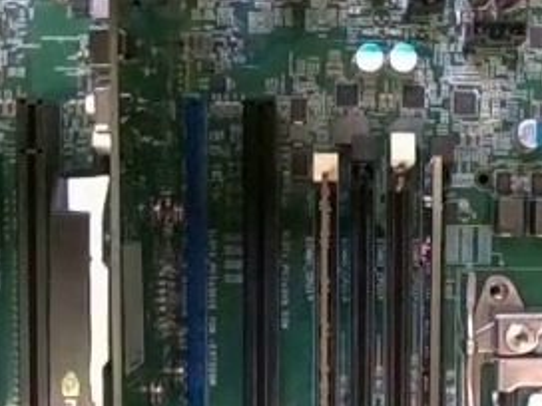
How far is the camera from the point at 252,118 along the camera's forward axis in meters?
0.222

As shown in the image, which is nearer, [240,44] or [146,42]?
[146,42]

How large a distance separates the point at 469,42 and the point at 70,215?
12.0 centimetres

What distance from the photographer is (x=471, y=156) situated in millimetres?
221

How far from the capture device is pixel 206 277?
0.224 meters

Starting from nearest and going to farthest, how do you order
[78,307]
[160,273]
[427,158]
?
[78,307]
[160,273]
[427,158]

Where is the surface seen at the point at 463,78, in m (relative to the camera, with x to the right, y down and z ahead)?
(0.055, -0.035, 0.222)

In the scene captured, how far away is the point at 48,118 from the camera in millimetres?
223

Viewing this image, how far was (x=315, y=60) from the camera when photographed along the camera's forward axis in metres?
0.225

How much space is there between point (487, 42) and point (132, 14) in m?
0.101

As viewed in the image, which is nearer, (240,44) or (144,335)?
(144,335)

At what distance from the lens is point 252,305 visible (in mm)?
220

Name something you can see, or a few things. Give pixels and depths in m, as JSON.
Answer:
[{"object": "stick", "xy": [323, 361], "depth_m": 0.216}]

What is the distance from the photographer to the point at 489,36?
212 millimetres

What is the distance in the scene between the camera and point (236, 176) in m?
0.226

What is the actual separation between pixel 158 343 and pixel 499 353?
95mm

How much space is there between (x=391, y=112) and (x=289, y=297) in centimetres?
6.0

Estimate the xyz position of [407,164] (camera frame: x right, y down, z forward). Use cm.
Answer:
(3.6, -1.0, 20.6)
